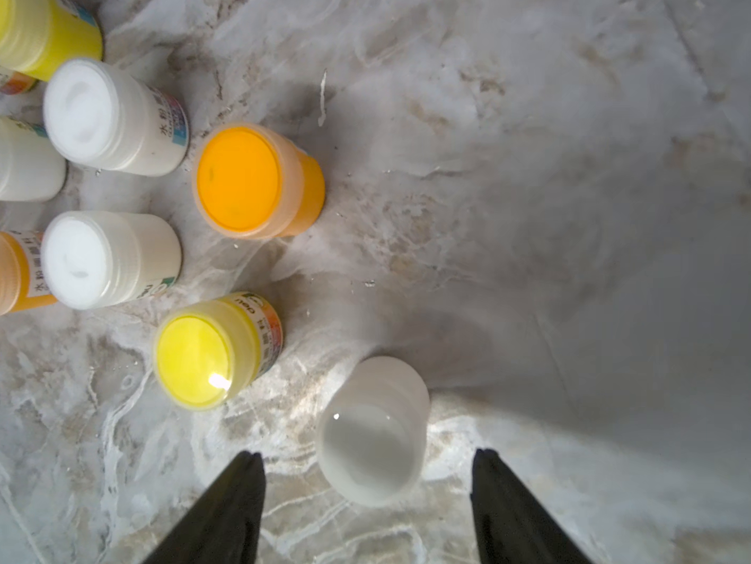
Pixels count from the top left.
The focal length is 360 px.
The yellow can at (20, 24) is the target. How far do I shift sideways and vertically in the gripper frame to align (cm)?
Left by 12.7 centimetres, up by 10.3 centimetres
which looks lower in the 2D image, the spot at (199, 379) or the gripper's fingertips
The gripper's fingertips
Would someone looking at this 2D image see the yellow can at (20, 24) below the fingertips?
No
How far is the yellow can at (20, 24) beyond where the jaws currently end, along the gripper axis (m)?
About 0.087 metres
